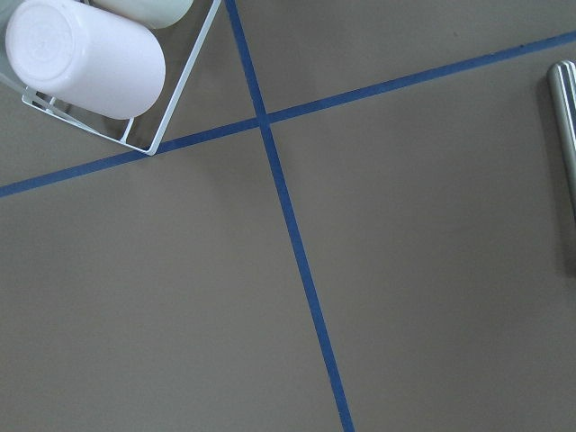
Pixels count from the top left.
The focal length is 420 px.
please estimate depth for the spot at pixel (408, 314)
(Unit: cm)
39.5 cm

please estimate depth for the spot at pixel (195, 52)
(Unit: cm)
40.7 cm

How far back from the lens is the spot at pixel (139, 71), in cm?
29.1 cm

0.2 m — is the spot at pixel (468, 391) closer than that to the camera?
no

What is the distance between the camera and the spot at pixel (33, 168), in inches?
15.8 in

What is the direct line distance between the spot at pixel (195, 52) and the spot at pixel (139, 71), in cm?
13.1 cm

